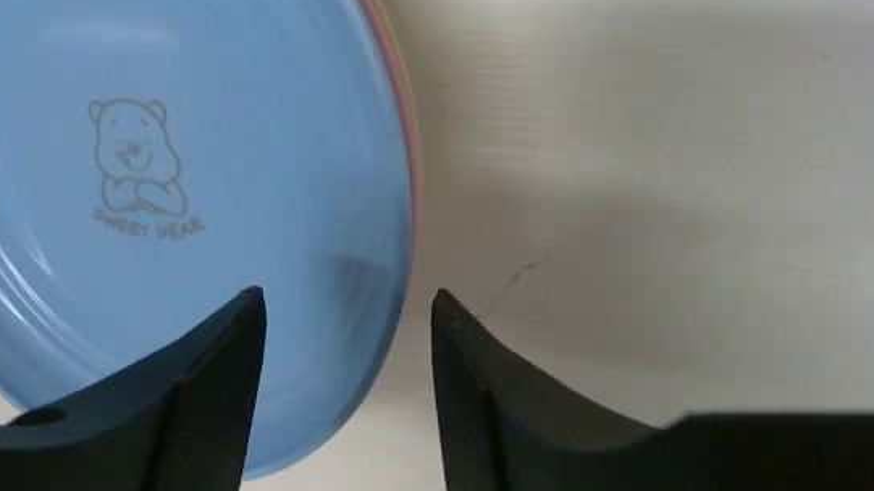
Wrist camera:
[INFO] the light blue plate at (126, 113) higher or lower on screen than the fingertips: higher
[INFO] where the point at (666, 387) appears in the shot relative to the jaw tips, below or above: below
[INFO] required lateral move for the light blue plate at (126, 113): left
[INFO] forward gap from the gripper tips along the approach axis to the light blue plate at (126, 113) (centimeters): 6.7
